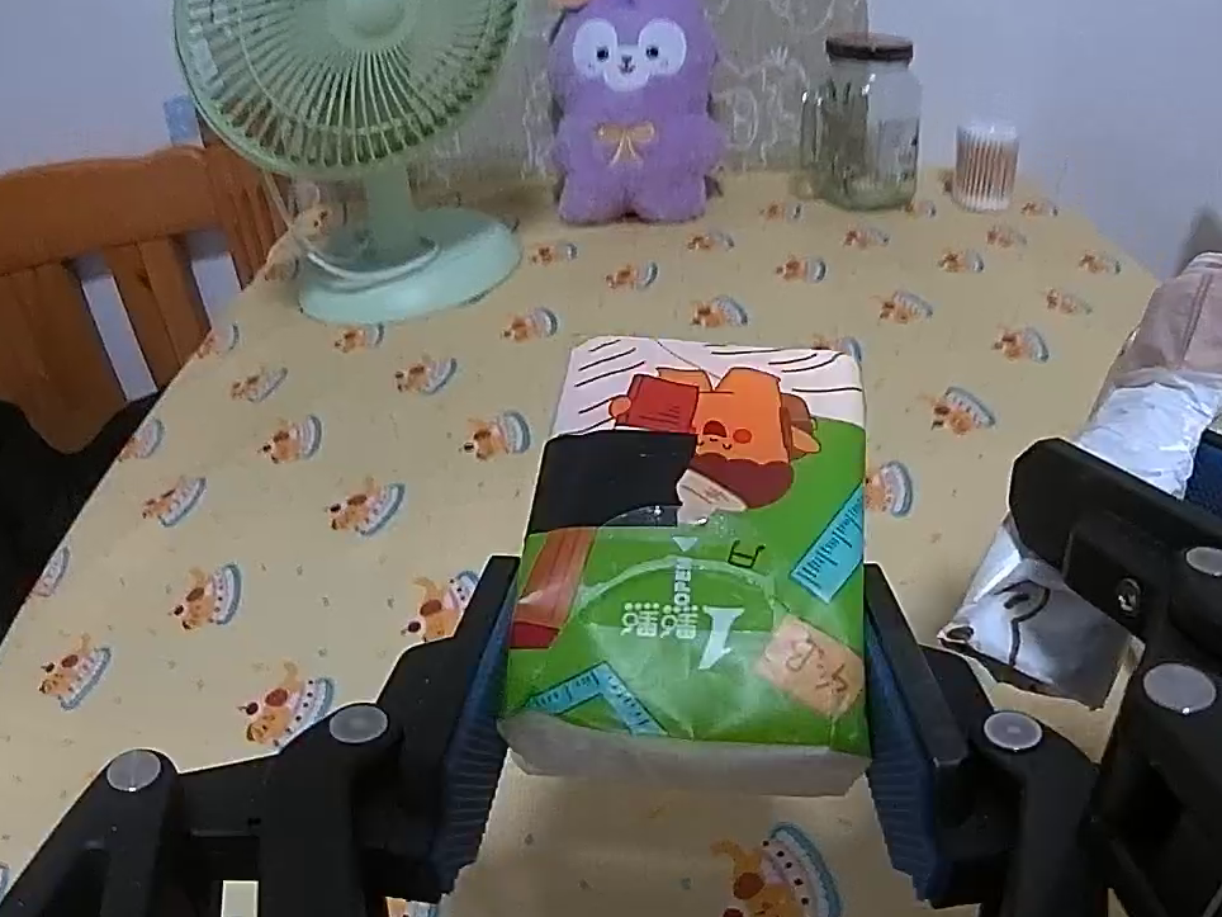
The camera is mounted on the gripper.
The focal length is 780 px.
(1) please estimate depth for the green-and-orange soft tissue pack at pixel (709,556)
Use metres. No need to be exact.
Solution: 0.11 metres.
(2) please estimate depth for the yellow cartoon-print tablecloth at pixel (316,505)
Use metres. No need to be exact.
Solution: 0.34 metres.
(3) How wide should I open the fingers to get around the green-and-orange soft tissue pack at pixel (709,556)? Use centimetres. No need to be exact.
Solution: 5 centimetres.
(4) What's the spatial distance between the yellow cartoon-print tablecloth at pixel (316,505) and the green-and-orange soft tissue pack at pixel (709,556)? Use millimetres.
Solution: 299 millimetres.
